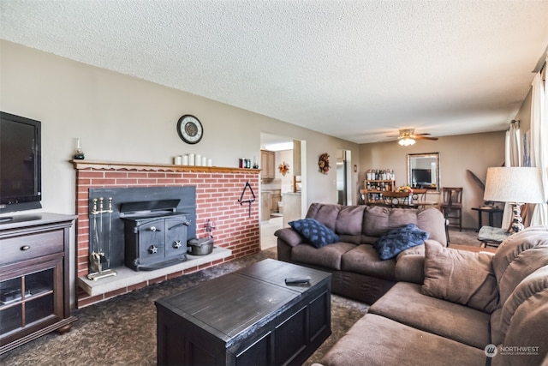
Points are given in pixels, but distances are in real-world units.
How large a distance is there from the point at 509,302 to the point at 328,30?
1936mm

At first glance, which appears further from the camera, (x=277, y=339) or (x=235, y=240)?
(x=235, y=240)

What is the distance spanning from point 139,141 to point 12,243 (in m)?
1.47

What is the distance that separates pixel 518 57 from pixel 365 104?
1736 mm

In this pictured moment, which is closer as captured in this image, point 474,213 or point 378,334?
point 378,334

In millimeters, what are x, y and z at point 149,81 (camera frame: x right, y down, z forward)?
(-1434, -1163, 2990)

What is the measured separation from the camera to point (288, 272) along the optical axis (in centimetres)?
212

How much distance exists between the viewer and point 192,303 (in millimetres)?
1567

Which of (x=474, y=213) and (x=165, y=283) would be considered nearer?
(x=165, y=283)

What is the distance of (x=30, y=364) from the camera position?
5.61 ft

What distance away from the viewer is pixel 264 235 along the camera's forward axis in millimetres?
5574

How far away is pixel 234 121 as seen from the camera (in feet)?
13.1

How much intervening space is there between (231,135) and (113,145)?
165cm

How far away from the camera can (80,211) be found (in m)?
2.46

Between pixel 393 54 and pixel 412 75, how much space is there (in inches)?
25.2

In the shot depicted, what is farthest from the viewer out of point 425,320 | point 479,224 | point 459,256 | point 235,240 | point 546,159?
point 479,224

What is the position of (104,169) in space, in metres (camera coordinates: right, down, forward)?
(-1.71, -0.14, 2.62)

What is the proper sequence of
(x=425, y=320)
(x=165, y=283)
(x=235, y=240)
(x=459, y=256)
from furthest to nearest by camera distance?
(x=235, y=240) > (x=165, y=283) > (x=459, y=256) > (x=425, y=320)

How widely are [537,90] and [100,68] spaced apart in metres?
4.24

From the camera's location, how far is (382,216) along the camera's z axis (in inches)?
123

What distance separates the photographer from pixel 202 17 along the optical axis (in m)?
1.79

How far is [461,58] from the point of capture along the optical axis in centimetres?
241

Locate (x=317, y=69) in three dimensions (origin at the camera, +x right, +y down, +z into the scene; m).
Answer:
(0.44, -1.16, 2.64)
